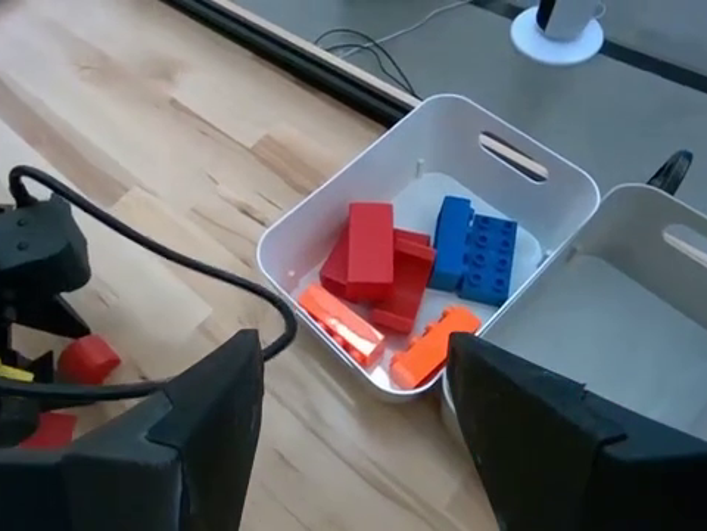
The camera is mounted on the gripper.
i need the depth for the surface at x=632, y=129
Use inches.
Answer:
60.5in
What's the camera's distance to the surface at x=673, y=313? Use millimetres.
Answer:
358mm
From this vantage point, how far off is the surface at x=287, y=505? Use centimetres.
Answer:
30.6cm
